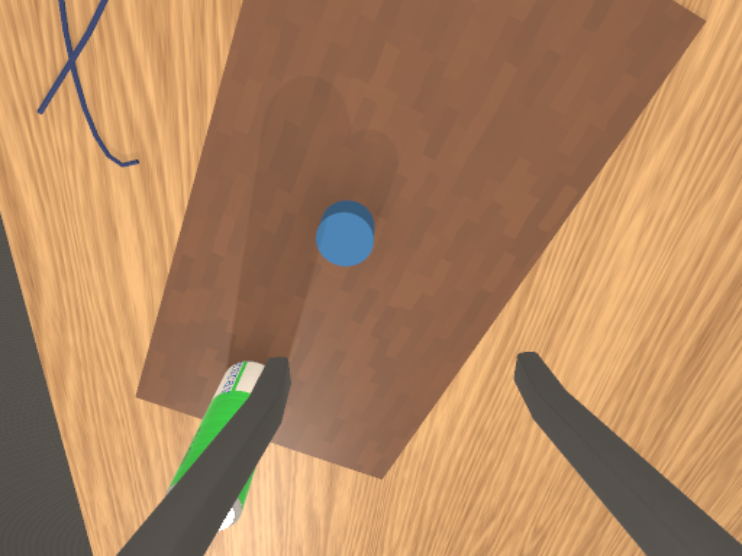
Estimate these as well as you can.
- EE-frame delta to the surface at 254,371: left 11.4 centimetres, down 15.1 centimetres, forward 19.7 centimetres
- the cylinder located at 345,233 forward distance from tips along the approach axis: 17.7 centimetres
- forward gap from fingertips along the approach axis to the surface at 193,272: 21.3 centimetres
